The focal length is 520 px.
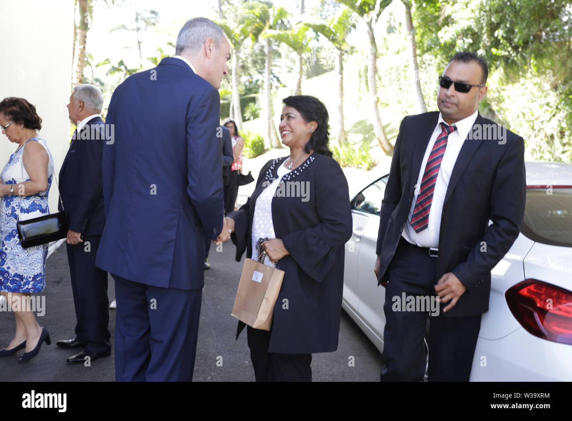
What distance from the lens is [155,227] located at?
252cm

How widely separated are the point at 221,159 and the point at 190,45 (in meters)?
0.65

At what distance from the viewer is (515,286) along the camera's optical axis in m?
2.49

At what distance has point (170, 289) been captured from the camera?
8.43 ft

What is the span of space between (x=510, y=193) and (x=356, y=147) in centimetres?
2452

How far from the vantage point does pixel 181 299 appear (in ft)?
8.48

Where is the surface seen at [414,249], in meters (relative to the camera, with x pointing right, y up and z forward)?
(0.71, -0.21, 2.87)

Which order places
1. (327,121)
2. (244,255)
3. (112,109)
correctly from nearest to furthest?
1. (112,109)
2. (327,121)
3. (244,255)

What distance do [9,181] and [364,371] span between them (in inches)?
126

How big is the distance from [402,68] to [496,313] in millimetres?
25030

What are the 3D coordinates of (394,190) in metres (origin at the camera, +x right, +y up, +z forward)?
(0.67, 0.12, 3.19)

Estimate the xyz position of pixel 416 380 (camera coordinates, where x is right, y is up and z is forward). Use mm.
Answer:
(718, -936, 2846)

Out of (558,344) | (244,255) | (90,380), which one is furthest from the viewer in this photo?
(244,255)

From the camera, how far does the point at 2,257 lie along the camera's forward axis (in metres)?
4.07

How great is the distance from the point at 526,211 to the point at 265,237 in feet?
5.14

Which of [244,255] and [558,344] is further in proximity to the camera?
[244,255]

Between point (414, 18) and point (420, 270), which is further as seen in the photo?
point (414, 18)

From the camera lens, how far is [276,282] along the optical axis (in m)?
2.82

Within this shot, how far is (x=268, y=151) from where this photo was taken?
2977 cm

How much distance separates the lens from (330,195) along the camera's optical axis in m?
2.92

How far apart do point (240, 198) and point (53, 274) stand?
25.5 feet

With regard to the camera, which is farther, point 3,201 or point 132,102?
point 3,201

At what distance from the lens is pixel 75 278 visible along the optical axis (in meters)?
4.26
